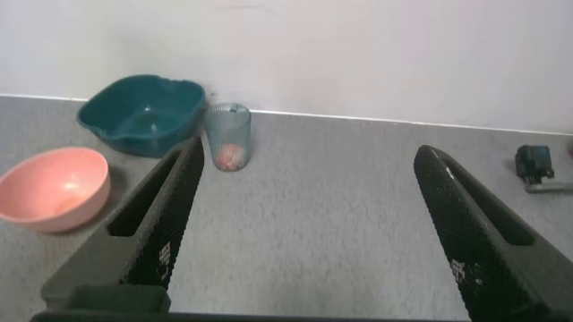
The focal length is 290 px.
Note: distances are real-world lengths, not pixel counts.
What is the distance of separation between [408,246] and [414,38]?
0.418 metres

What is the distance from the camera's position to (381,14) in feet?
1.864

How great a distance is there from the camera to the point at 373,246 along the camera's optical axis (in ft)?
1.531

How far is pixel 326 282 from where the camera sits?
1.375 feet

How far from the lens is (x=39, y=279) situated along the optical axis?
39.5 cm

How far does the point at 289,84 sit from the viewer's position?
672 mm

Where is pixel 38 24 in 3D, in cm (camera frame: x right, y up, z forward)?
(-51.0, 28.9, 59.6)

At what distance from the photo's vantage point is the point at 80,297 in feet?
0.199

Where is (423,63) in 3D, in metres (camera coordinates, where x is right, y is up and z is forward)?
(0.302, 0.219, 0.630)

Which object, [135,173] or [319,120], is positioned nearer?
[135,173]

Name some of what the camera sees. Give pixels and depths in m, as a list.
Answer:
- cup (227,135): 0.510 m

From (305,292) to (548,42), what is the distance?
696mm

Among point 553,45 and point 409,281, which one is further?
point 553,45

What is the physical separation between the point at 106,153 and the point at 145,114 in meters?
0.129

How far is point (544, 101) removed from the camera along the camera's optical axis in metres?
0.680

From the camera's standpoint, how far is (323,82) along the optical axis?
66.6 cm

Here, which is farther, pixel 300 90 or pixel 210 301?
pixel 300 90

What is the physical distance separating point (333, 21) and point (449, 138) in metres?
0.393
